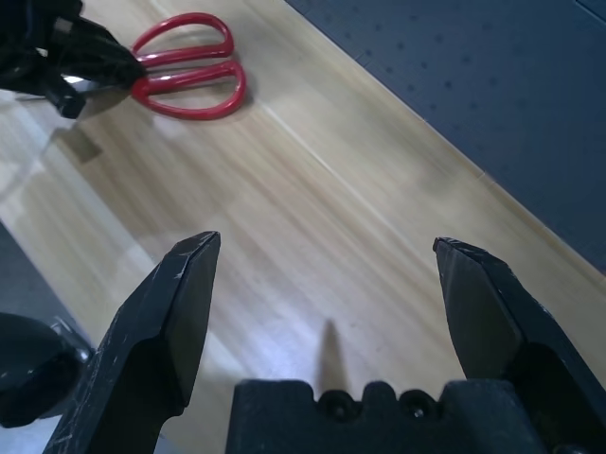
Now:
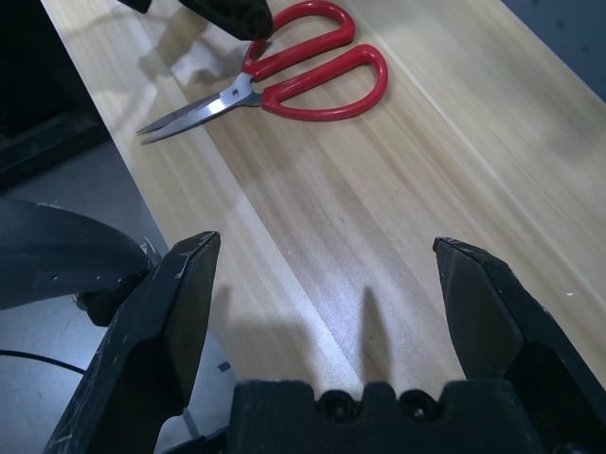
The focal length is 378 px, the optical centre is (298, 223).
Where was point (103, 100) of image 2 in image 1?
out of view
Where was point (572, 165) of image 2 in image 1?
[439, 200]
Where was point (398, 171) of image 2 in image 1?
[300, 226]
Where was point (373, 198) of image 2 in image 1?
[281, 254]
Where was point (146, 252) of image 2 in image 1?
[59, 332]
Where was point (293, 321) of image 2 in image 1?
[223, 385]
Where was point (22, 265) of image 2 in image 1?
out of view
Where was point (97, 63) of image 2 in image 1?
out of view
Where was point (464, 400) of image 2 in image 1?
on the gripper
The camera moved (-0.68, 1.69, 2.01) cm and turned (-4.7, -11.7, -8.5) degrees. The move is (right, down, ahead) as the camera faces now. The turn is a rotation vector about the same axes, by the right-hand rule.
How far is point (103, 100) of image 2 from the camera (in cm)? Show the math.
Same point in image 1: out of view, so can't triangulate
Depth by eye ≈ 24.7 cm
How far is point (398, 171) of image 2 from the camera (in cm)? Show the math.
Same point in image 1: (300, 226)
Lens distortion: small
With the camera's turn undone = (300, 226) rotated by (4.7, 11.7, 8.5) degrees = (380, 201)
Disparity in y = 201 - 171 = 30 px
Pixels from centre = 201 - 223 = -22 px
Depth = (focal length · move down - pixels from centre · move ahead) / disparity = (378 · 1.69 - (-22) · 2.01) / 30 = (638.82 - (-44.22)) / 30 = 683.04 / 30 = 22.8 cm
